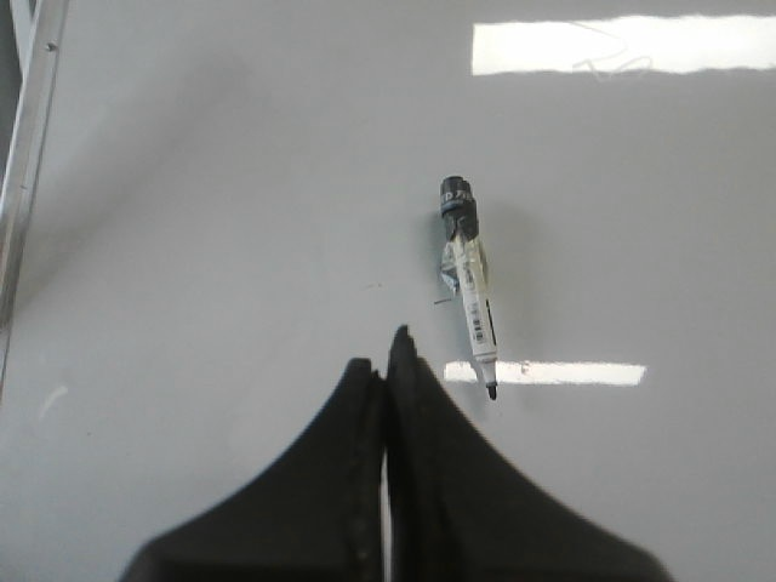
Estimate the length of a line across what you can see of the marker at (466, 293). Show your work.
Real size ~ 11.4 cm
Endpoints: (452, 176), (474, 359)
Apparent size = sqrt((474 - 452)**2 + (359 - 176)**2) = 184 px
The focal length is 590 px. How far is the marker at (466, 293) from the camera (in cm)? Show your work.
Distance = focal length * real size / apparent size = 590 * 11.4 / 184 = 36.6 cm
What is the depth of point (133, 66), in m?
0.431
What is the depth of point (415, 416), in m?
0.096
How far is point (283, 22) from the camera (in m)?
0.436
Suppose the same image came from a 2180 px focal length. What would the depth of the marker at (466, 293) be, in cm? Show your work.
Distance = focal length * real size / apparent size = 2180 * 11.4 / 184 = 135.1 cm
